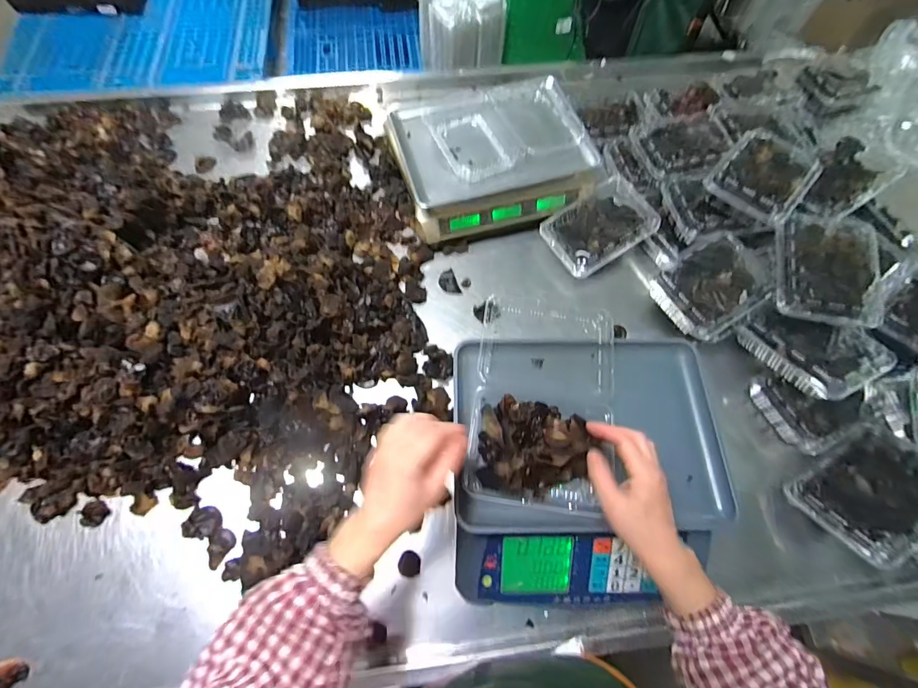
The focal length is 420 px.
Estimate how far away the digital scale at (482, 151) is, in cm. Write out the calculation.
Edges: (404, 181), (588, 134)
Physical size ≈ 36.5 cm
Size in pixels = √((588 − 404)² + (181 − 134)²) = 190 px
Depth = focal length × physical size ÷ size in pixels = 420 × 36.5 ÷ 190 = 80.7 cm
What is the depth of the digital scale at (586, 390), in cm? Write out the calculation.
Edges: (453, 498), (734, 496)
Physical size ≈ 37.4 cm
Size in pixels = √((734 − 453)² + (498 − 496)²) = 281 px
Depth = focal length × physical size ÷ size in pixels = 420 × 37.4 ÷ 281 = 55.9 cm
